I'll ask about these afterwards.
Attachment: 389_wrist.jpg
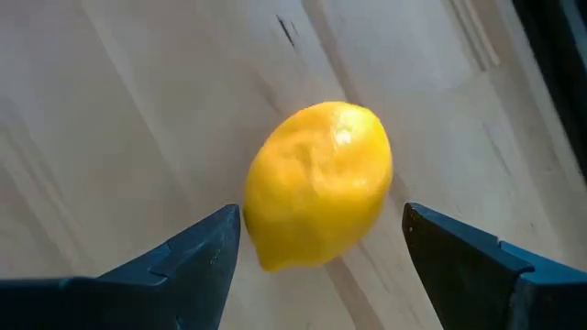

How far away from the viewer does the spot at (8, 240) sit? Around 13.1cm.
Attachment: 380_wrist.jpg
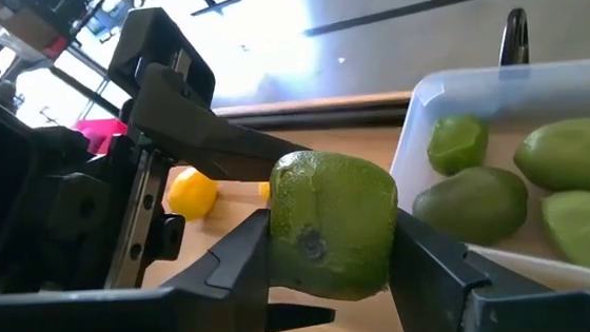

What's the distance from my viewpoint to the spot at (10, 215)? Its depth is about 12.2cm.
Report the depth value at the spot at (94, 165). I'd say 13.7cm.
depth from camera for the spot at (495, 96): Close to 24.1cm.
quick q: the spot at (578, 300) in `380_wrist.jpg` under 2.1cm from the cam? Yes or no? No.
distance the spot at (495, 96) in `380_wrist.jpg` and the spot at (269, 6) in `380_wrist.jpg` Looks like 277.9cm.
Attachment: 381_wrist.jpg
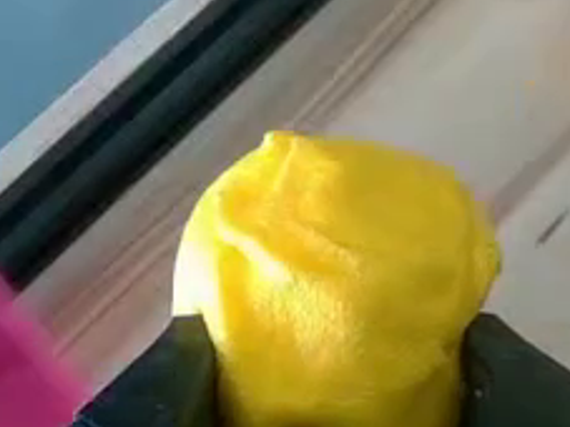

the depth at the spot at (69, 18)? Looks like 137.4cm.
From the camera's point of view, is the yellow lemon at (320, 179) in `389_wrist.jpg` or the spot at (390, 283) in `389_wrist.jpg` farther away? That's the spot at (390, 283) in `389_wrist.jpg`.
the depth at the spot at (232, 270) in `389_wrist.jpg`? I'd estimate 9.5cm.
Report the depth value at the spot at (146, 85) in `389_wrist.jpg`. The spot at (146, 85) in `389_wrist.jpg` sits about 13.3cm away.
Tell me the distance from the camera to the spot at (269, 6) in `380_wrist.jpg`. 271.2cm, roughly.
